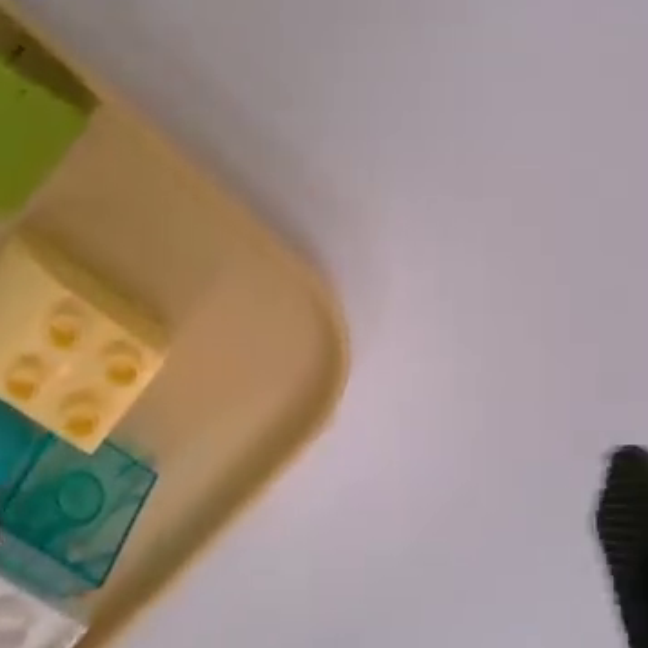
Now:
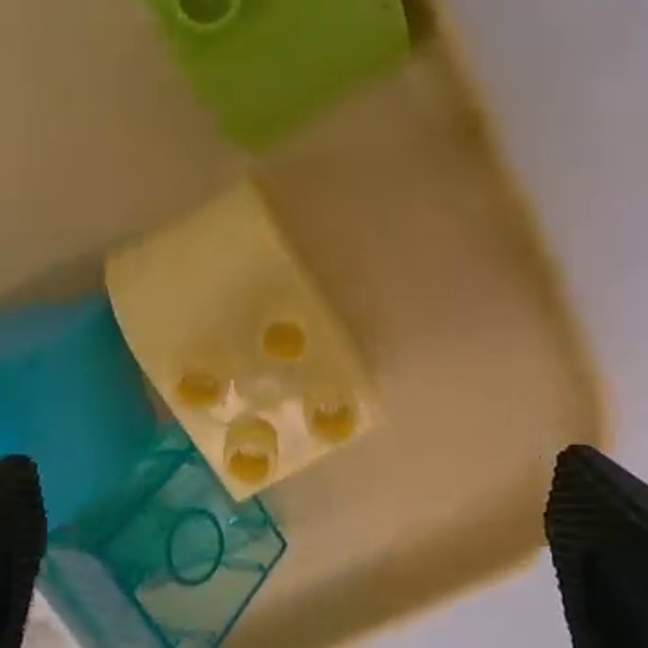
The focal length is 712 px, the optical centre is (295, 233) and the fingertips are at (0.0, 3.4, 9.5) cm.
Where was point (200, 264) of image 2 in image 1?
[1, 304]
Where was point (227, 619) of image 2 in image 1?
[119, 539]
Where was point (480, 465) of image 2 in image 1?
[270, 361]
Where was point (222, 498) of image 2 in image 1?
[91, 458]
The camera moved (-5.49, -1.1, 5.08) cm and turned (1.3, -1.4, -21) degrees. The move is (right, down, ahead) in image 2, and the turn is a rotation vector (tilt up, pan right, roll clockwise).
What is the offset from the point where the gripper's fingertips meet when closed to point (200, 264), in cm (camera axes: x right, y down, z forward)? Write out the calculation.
In image 1: (1, 304)
Lens distortion: small
Corrected for the turn = (1, 304) rotated by (-1.3, 1.4, 21) degrees = (12, 213)
Parallax in x = 12 - 200 = -188 px
Pixels from centre = 12 - 295 = -283 px
Depth = (focal length × move right - pixels from centre × move ahead) / parallax = (712 × (-5.49) - (-283) × 5.08) / (-188) = (-3908.88 - (-1437.64)) / (-188) = -2471.24 / (-188) = 13.1 cm
Right of the camera = (x - centre x) × depth / focal length = (200 - 295) × 13.1 / 712 = -1.7 cm
Down from the camera = (y - centre y) × depth / focal length = (264 - 233) × 13.1 / 712 = 0.6 cm
Offset = (right, down, depth) - fingertips = (-1.7, 0.6, 13.1) - (0.0, 3.4, 9.5) = (-1.7, -2.8, 3.6) cm
If I closed now, would that point be between the fingertips? no
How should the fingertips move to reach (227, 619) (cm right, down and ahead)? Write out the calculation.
In image 1: (119, 539)
Lens distortion: small
Corrected for the turn = (119, 539) rotated by (-1.3, 1.4, 21) degrees = (35, 475)
Parallax in x = 35 - 227 = -192 px
Pixels from centre = 35 - 295 = -260 px
Depth = (focal length × move right - pixels from centre × move ahead) / parallax = (712 × (-5.49) - (-260) × 5.08) / (-192) = (-3908.88 - (-1320.8)) / (-192) = -2588.08 / (-192) = 13.5 cm
Right of the camera = (x - centre x) × depth / focal length = (227 - 295) × 13.5 / 712 = -1.3 cm
Down from the camera = (y - centre y) × depth / focal length = (619 - 233) × 13.5 / 712 = 7.3 cm
Offset = (right, down, depth) - fingertips = (-1.3, 7.3, 13.5) - (0.0, 3.4, 9.5) = (-1.3, 3.9, 4.0) cm
If I closed now, would that point be between the fingertips? no
